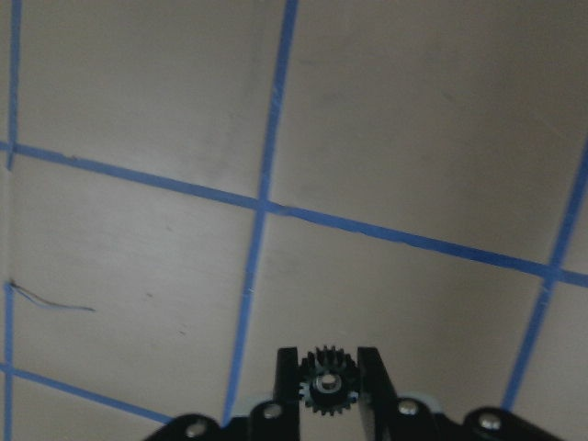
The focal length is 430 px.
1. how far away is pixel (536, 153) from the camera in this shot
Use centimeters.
32.2 cm
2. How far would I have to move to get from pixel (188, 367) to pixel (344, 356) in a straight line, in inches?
12.2 in
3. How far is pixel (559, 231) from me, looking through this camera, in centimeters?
33.1 cm
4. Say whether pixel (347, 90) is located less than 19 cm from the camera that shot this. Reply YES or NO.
NO
